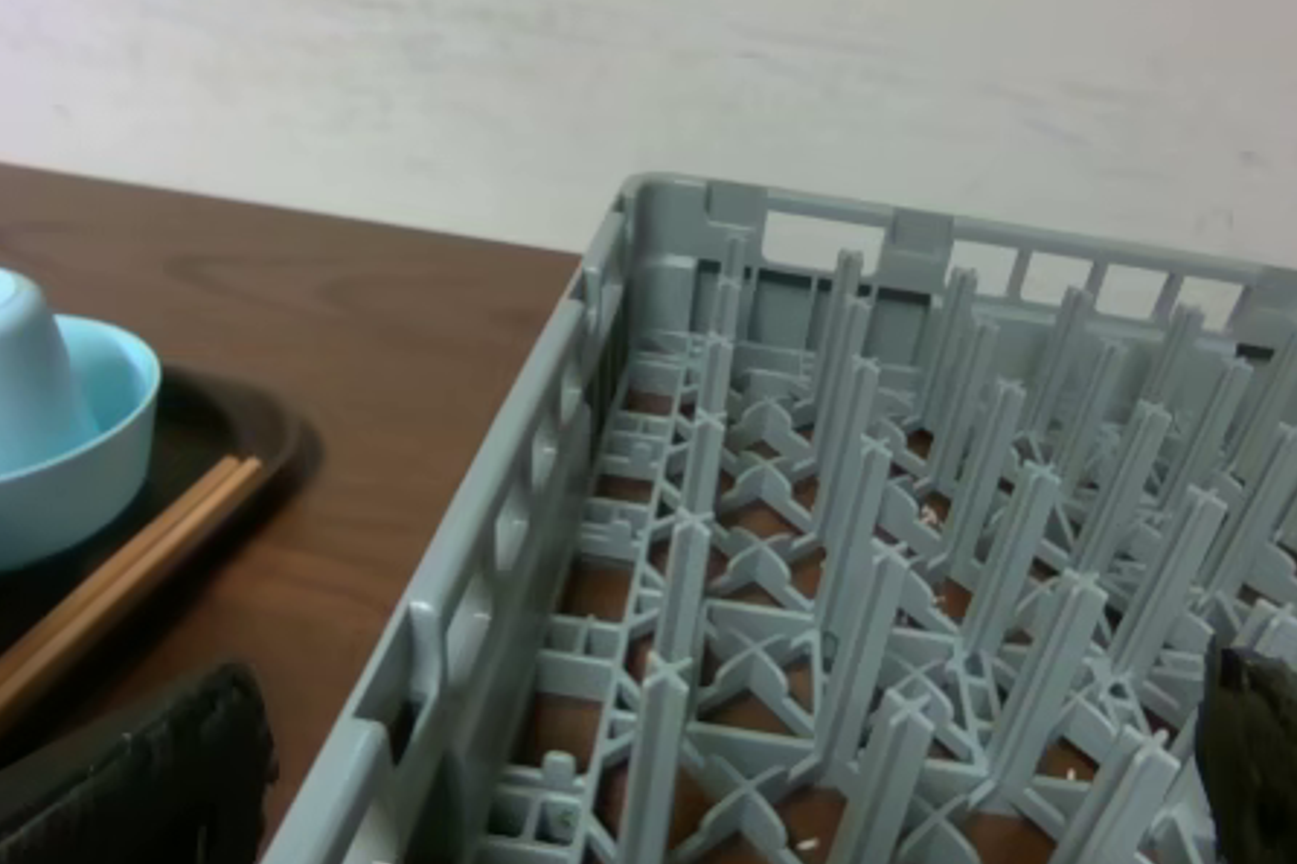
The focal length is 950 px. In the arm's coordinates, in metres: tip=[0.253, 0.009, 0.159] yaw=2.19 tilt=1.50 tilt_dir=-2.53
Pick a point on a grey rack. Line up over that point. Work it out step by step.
Grey rack: pixel (641, 725)
Spot straight below the gripper: below the image
Gap right in the image ≈ -0.006 m
Gap up in the image ≈ 0.088 m
Image right, in the arm's axes = (cos(yaw), sin(yaw)) = (cos(2.19), sin(2.19)) = (-0.580, 0.814)
Image up, in the arm's axes = (-sin(yaw), cos(yaw)) = (-0.814, -0.580)
Move = gap right × image right + gap up × image up = -0.006 × (-0.580, 0.814) + 0.088 × (-0.814, -0.580) = (-0.068, -0.056) m
New position = tip + move = (0.253, 0.009) + (-0.068, -0.056) = (0.185, -0.047) m
Distance to move = √((-0.068)² + (-0.056)²) = 0.088 m
Lined up before moving (within 0.02 m)? 0.088 ≥ 0.02, so no
